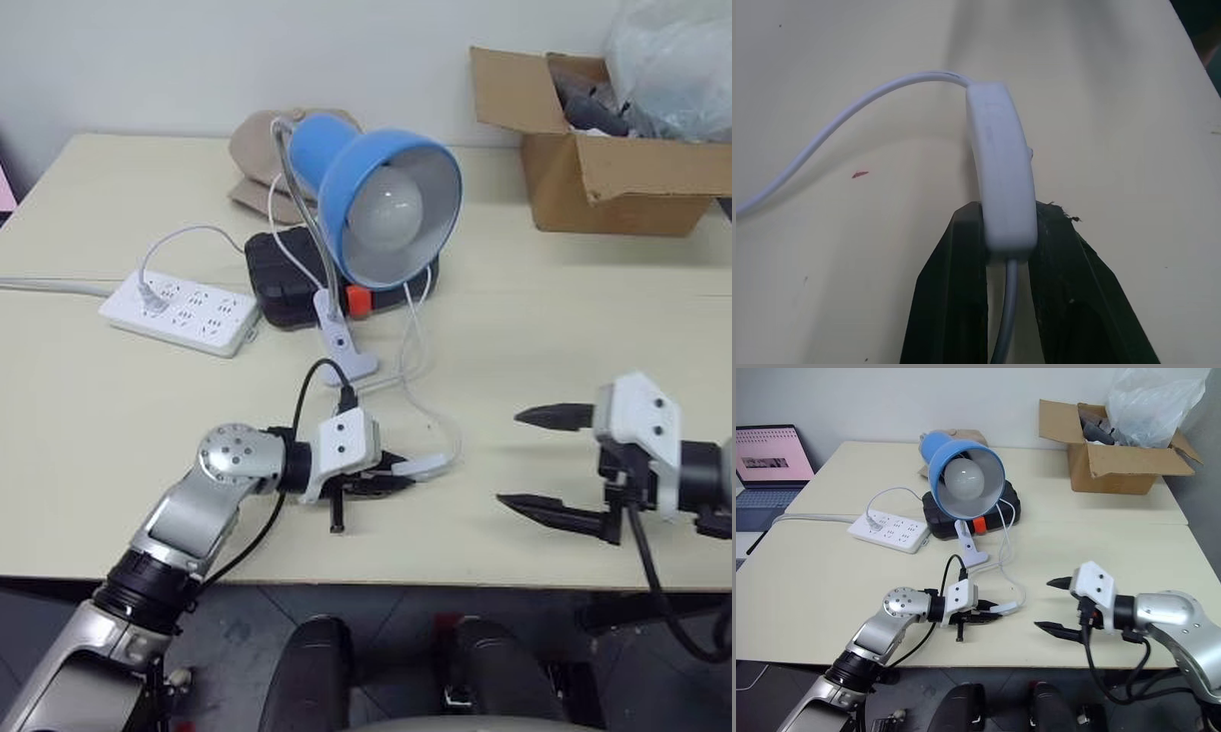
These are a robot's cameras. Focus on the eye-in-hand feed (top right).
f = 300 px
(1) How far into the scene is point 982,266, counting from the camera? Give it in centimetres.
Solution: Roughly 6.6 cm from the viewpoint.
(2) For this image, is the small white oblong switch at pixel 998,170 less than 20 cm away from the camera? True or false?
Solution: True
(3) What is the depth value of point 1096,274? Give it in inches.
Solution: It's 2.6 in away.
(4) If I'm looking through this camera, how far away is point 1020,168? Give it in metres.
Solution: 0.078 m from the camera.
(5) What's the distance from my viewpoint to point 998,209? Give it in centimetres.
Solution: The depth is 7.4 cm.
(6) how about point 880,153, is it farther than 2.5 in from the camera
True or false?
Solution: True
